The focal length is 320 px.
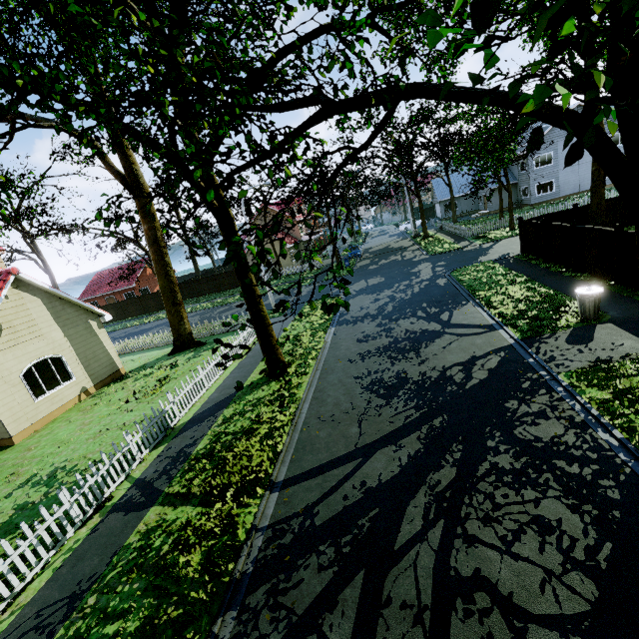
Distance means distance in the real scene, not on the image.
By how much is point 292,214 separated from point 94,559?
25.9 ft

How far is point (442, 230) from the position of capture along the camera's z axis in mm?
41719

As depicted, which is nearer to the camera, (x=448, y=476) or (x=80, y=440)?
(x=448, y=476)

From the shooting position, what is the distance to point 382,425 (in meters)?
8.23

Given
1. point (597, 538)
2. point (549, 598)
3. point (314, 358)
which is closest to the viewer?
point (549, 598)

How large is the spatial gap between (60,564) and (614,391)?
12469 millimetres

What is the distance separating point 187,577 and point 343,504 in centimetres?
305

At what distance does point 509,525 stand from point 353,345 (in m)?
8.98

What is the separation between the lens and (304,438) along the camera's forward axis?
8617mm

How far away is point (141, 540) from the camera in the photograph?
21.9 ft

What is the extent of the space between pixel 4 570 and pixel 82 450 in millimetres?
5151

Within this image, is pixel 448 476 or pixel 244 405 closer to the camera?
pixel 448 476

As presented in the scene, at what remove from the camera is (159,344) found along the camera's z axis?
74.0 feet

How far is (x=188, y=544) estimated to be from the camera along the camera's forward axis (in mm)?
6320

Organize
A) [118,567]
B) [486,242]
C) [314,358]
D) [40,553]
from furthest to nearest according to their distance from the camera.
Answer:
1. [486,242]
2. [314,358]
3. [40,553]
4. [118,567]

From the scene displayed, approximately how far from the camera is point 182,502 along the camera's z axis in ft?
24.3

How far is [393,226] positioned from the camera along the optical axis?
73.5 m

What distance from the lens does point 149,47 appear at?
5.66m

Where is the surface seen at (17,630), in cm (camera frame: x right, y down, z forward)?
(-521, 537, 551)

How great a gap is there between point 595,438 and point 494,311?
743 cm

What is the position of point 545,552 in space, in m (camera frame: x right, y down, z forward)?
(3.27, 3.37, 4.62)

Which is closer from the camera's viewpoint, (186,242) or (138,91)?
(138,91)

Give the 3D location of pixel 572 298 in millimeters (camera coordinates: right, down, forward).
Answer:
(9500, -806, 11992)
